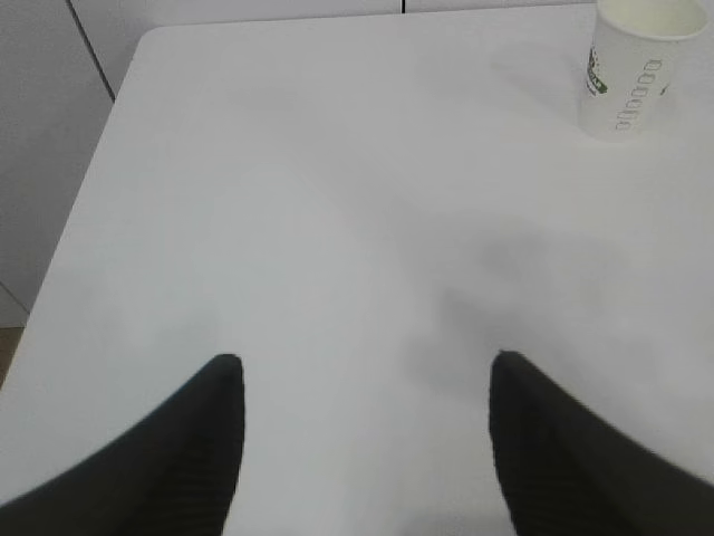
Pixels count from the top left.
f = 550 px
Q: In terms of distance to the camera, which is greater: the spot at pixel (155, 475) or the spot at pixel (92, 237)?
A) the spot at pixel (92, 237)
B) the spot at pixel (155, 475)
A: A) the spot at pixel (92, 237)
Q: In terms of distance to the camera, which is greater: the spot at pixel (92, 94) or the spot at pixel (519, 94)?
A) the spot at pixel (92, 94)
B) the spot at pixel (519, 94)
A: A) the spot at pixel (92, 94)
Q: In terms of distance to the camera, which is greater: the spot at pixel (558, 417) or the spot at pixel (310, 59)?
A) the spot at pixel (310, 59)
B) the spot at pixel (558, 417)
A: A) the spot at pixel (310, 59)
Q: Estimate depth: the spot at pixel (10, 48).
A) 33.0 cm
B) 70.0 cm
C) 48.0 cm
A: B) 70.0 cm
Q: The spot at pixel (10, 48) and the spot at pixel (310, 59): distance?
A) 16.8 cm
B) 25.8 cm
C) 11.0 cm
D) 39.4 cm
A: D) 39.4 cm
